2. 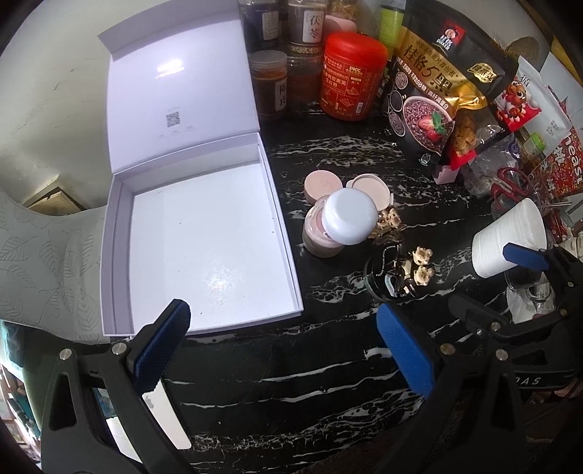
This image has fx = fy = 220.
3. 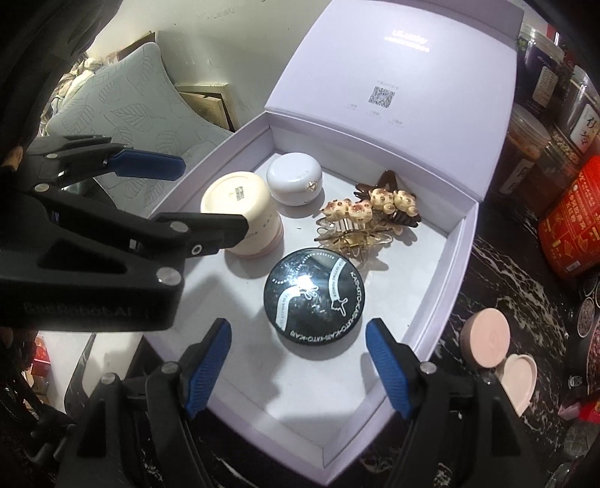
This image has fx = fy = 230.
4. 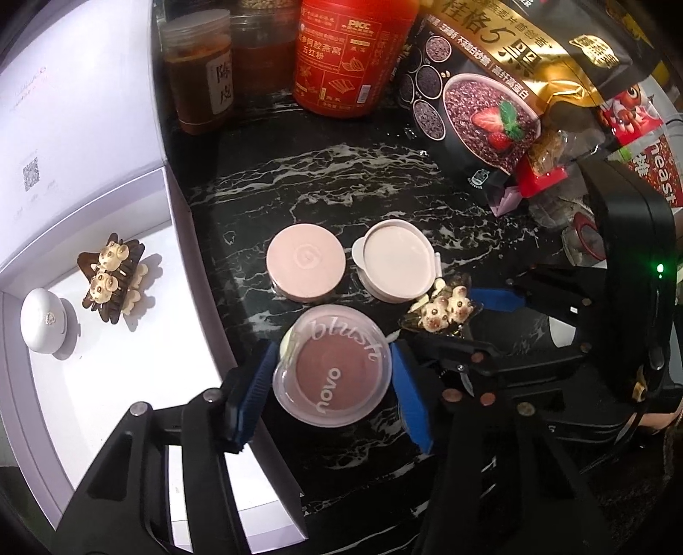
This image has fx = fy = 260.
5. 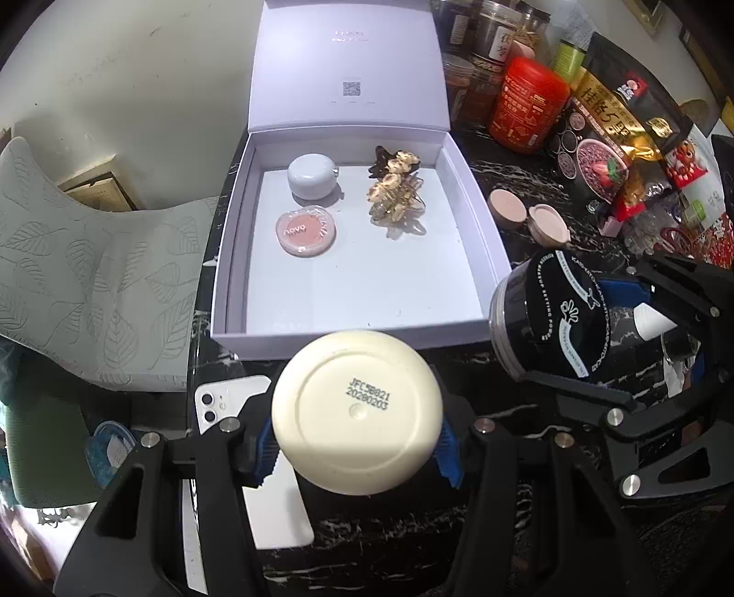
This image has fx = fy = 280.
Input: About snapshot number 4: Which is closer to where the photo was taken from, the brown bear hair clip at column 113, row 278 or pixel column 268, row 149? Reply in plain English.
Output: Should be the brown bear hair clip at column 113, row 278.
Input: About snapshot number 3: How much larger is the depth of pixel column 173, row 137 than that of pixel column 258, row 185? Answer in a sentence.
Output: Pixel column 173, row 137 sits 441 millimetres further back.
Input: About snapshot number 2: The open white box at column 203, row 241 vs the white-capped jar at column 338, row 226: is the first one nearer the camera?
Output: Nope
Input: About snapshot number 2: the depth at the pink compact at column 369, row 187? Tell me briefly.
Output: 286 millimetres or so.
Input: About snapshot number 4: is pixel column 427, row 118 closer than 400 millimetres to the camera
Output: Yep
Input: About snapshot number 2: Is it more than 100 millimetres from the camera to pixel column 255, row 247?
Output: Yep
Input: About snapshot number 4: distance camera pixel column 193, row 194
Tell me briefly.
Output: 187 millimetres, roughly.
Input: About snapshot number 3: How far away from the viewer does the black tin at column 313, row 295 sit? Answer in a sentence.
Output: Its depth is about 148 millimetres.
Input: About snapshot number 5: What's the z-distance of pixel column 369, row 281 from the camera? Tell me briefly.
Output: Maybe 248 millimetres.
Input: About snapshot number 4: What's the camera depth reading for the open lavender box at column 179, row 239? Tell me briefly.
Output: Looks like 119 millimetres.
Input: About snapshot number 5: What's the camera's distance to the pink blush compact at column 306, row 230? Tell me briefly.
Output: About 251 millimetres.
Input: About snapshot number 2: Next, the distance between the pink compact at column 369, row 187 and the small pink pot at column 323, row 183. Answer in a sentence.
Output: I get 66 millimetres.
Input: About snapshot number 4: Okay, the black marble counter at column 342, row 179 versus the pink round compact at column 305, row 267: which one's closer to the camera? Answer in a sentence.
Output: Pretty sure it's the pink round compact.
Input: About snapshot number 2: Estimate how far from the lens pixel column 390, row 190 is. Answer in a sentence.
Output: It's 307 millimetres away.
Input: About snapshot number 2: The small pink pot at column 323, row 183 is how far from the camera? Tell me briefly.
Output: Looks like 282 millimetres.
